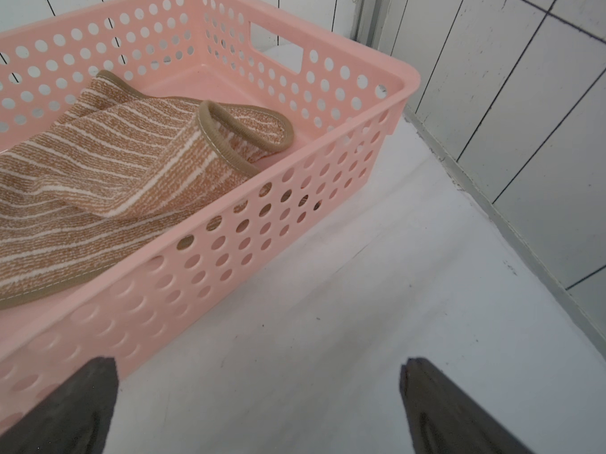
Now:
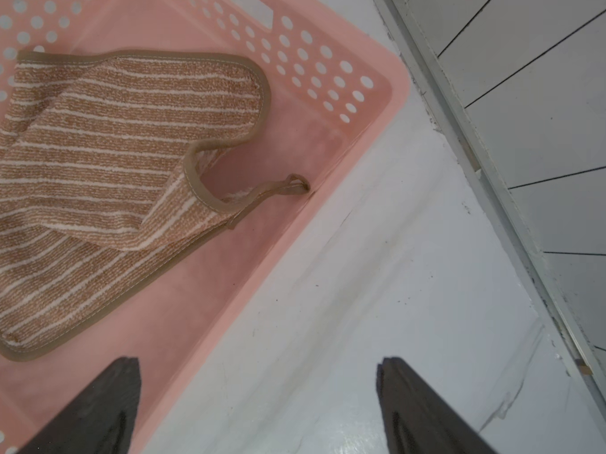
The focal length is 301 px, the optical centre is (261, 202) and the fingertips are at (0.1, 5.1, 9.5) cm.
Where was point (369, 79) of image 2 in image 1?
[381, 85]
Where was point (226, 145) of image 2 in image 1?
[242, 133]
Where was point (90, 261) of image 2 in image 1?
[69, 232]
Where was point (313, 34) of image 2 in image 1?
[334, 58]
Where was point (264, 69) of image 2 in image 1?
[290, 119]
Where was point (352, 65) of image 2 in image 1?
[367, 76]
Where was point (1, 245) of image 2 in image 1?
out of view
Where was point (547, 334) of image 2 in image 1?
out of view
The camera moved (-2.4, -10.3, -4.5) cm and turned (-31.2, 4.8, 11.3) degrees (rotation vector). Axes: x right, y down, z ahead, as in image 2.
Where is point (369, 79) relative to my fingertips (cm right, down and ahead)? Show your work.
Match in image 1: (381, 85)
Lens distortion: small
Corrected for the turn = (381, 85) rotated by (31.2, -4.8, -11.3) degrees = (350, -215)
Parallax in y = -215 - 79 = -294 px
Pixels from centre = -215 - 202 = -417 px
Depth = (focal length × move down - pixels from centre × move ahead) / parallax = (301 × (-10.3) - (-417) × (-4.5)) / (-294) = (-3100.3 - 1876.5) / (-294) = -4976.8 / (-294) = 16.9 cm
Right of the camera ≈ 6.1 cm
Down from the camera ≈ -6.4 cm
From the fingertips = (right, down, depth) - fingertips = (6.1, -6.4, 16.9) - (0.1, 5.1, 9.5) = (6.0, -11.5, 7.4) cm
Between the fingers? no
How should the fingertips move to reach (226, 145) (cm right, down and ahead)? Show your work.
Match in image 1: (242, 133)
Lens distortion: small
Corrected for the turn = (242, 133) rotated by (31.2, -4.8, -11.3) degrees = (166, -80)
Parallax in y = -80 - 145 = -225 px
Pixels from centre = -80 - 202 = -282 px
Depth = (focal length × move down - pixels from centre × move ahead) / parallax = (301 × (-10.3) - (-282) × (-4.5)) / (-225) = (-3100.3 - 1269) / (-225) = -4369.3 / (-225) = 19.4 cm
Right of the camera ≈ -2.3 cm
Down from the camera ≈ -3.4 cm
From the fingertips = (right, down, depth) - fingertips = (-2.3, -3.4, 19.4) - (0.1, 5.1, 9.5) = (-2.4, -8.5, 9.9) cm
Between the fingers? no
